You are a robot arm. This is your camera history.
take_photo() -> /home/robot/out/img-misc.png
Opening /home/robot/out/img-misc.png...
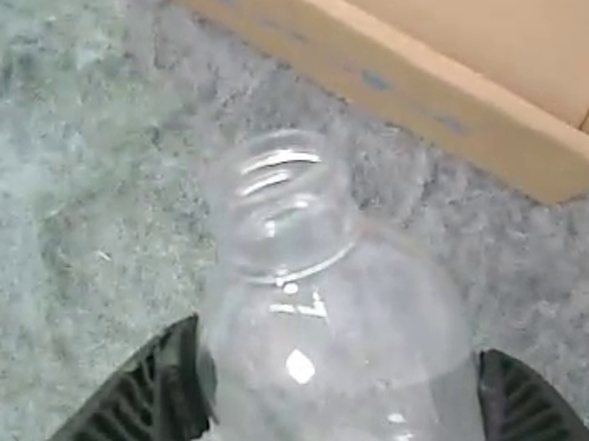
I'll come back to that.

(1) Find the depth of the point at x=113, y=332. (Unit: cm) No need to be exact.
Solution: 22 centimetres
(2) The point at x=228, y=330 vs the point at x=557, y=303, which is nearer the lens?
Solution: The point at x=228, y=330
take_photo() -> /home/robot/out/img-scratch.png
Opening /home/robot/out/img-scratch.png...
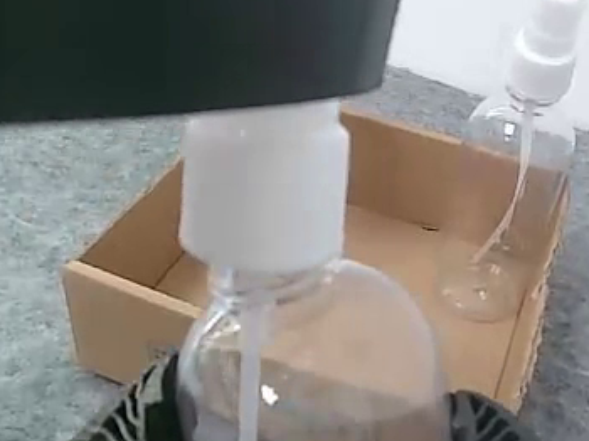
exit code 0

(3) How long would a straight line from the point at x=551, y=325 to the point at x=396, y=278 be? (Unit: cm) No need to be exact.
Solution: 7 centimetres
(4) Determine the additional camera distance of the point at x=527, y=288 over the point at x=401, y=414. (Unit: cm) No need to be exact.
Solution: 21 centimetres
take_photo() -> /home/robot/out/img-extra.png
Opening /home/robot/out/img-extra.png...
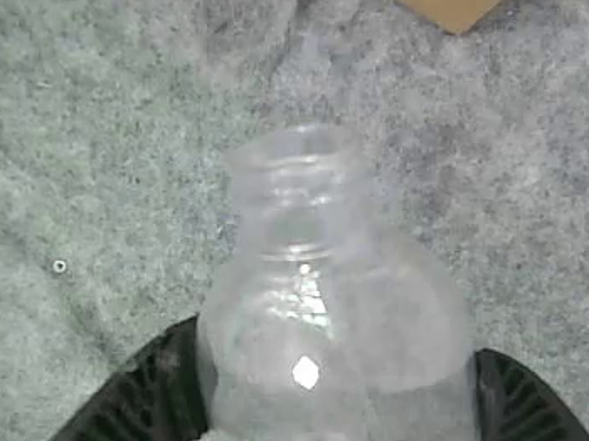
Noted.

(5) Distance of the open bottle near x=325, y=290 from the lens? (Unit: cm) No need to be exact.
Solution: 13 centimetres
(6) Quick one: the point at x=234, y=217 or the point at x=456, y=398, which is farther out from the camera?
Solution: The point at x=234, y=217
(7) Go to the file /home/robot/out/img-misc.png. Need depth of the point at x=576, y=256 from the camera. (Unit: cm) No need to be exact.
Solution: 22 centimetres
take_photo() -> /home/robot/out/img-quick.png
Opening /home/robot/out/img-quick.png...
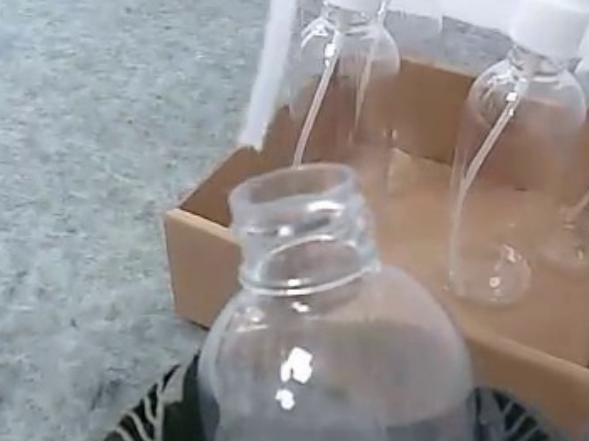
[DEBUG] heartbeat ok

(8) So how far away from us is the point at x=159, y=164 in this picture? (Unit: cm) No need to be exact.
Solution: 38 centimetres
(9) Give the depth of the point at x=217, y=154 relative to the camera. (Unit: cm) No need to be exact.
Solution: 39 centimetres
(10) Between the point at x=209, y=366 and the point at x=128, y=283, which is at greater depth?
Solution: The point at x=128, y=283
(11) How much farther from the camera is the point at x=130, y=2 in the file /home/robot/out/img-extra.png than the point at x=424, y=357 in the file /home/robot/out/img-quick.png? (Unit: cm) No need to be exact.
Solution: 6 centimetres
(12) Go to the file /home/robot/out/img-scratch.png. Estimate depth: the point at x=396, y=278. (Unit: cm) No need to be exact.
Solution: 34 centimetres
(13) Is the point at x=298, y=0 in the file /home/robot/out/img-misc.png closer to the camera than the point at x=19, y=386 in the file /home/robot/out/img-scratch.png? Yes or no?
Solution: Yes
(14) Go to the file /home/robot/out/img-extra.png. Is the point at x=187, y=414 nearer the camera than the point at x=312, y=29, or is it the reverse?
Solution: The point at x=187, y=414
